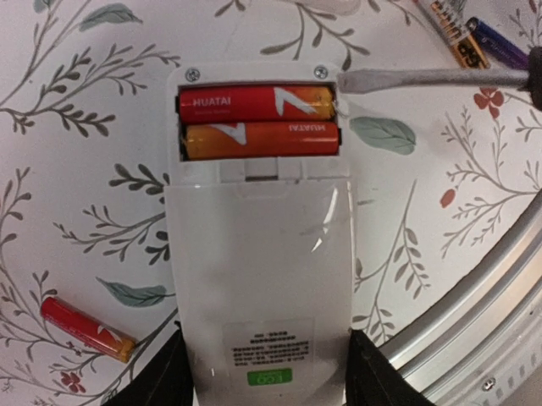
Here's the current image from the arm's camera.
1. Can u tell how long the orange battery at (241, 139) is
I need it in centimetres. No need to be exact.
about 4 cm
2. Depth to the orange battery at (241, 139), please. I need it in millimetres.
about 77 mm
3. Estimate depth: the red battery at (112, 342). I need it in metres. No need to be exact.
about 0.09 m
